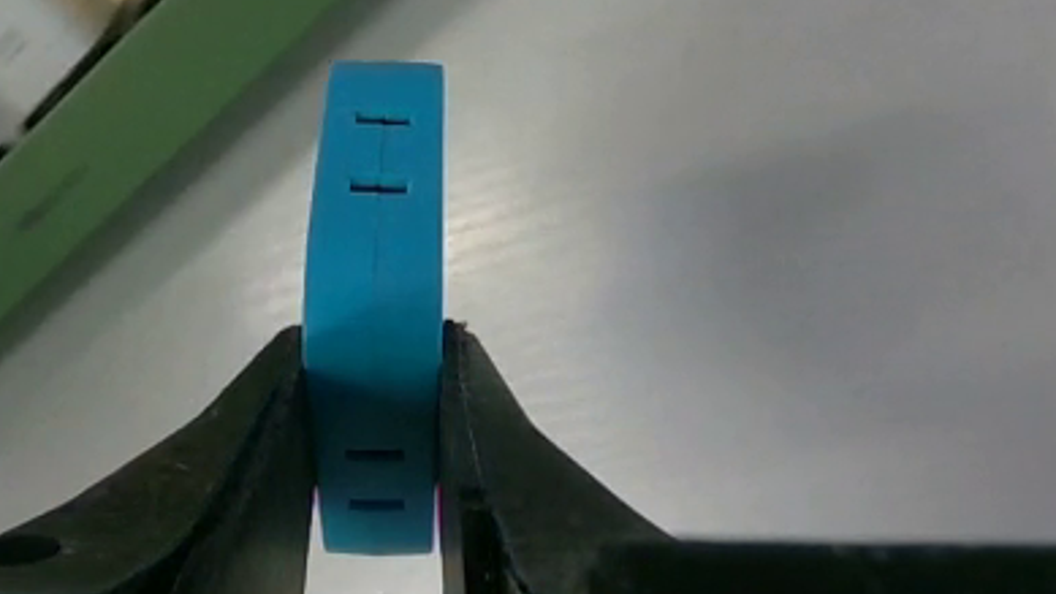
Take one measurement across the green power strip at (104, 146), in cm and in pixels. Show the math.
Physical size: about 3.0 cm
Endpoints: (55, 94), (141, 185)
Apparent size = sqrt((141 - 55)^2 + (185 - 94)^2) = 125 px
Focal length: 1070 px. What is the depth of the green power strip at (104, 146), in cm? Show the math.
Distance = focal length * physical size / apparent size = 1070 * 3.0 / 125 = 25.7 cm
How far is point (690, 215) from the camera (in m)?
0.261
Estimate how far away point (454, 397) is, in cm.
12.3
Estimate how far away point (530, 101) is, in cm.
27.5
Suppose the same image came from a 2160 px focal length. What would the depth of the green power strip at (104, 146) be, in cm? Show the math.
Distance = focal length * physical size / apparent size = 2160 * 3.0 / 125 = 51.8 cm
